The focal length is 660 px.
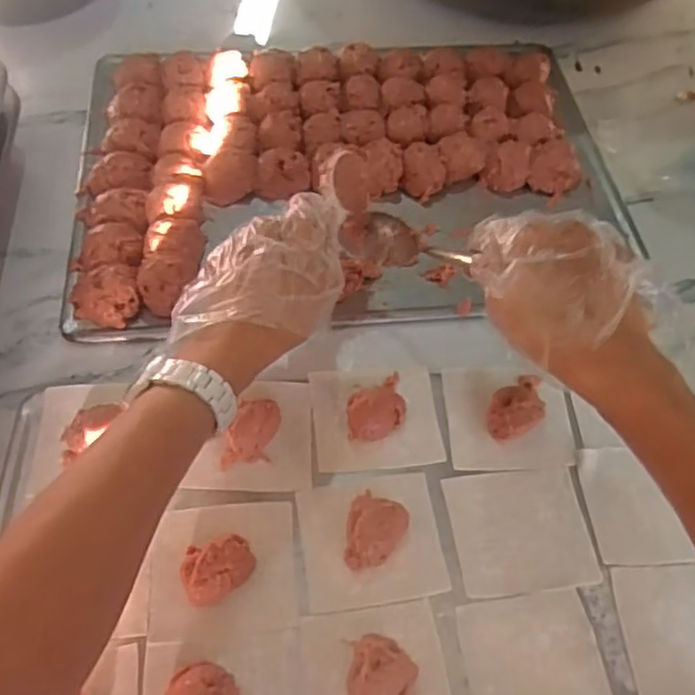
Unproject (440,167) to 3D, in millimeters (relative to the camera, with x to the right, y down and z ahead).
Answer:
(78, -152, 558)

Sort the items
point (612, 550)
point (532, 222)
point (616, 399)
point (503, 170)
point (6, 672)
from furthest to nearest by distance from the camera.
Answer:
point (503, 170) > point (612, 550) > point (532, 222) > point (616, 399) > point (6, 672)

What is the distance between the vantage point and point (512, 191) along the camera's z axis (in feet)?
1.875

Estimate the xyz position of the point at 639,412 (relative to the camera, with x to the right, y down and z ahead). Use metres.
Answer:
(0.133, 0.030, 0.302)

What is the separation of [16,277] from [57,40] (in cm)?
29.8

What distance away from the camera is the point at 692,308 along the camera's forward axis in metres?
0.514

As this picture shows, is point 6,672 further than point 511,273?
No

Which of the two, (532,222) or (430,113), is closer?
(532,222)

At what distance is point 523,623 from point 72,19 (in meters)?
0.691

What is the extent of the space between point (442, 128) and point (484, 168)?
53 millimetres

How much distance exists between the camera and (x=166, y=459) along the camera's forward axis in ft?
0.989

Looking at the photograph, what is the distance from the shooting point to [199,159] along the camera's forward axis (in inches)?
22.11

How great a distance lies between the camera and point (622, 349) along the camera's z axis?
0.308m

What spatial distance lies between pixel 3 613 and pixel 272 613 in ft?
0.581

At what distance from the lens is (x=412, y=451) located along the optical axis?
437mm

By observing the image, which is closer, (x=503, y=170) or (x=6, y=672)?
(x=6, y=672)

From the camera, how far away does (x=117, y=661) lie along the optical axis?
0.364 meters

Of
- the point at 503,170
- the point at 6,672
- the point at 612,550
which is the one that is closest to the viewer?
the point at 6,672

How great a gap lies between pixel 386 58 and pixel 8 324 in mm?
409

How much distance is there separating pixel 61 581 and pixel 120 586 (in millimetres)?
38

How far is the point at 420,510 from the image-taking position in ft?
1.370

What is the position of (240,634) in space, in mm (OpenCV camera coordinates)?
(-60, 162, 374)

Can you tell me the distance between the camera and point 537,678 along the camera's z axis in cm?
36.5
